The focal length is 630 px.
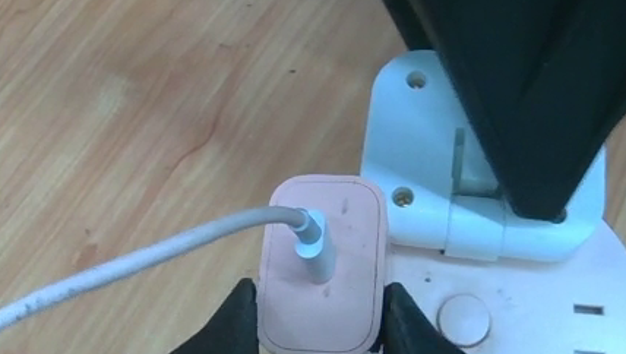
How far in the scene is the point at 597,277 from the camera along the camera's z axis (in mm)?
170

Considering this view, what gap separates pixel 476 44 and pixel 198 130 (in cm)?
13.8

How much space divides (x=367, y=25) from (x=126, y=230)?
4.79 inches

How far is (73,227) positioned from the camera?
9.09 inches

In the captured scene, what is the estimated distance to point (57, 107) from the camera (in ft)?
0.84

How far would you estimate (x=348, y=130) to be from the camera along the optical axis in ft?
0.77

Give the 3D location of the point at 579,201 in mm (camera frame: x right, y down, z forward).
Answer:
(69, 6, 161)

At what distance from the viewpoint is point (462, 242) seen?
0.17m

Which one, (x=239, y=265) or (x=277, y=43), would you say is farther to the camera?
(x=277, y=43)

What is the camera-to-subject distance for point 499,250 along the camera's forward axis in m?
0.17

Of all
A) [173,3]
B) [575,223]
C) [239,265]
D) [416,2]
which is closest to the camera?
[416,2]

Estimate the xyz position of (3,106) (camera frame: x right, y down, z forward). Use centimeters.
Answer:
(-12.5, -2.8, 26.0)

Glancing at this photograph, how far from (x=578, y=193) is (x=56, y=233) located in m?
0.18

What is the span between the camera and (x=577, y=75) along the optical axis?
5.22 inches

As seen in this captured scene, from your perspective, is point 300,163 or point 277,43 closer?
point 300,163

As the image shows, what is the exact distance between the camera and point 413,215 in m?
0.17

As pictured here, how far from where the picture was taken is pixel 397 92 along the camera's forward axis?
0.18 meters

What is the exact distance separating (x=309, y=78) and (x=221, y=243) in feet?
0.24

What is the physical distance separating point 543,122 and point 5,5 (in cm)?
24.5

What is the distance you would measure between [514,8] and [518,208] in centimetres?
5.0

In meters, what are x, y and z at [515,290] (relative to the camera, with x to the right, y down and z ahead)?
(0.056, 0.031, 0.171)

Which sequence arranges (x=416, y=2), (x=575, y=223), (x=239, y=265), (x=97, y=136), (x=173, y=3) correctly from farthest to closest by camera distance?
(x=173, y=3) → (x=97, y=136) → (x=239, y=265) → (x=575, y=223) → (x=416, y=2)
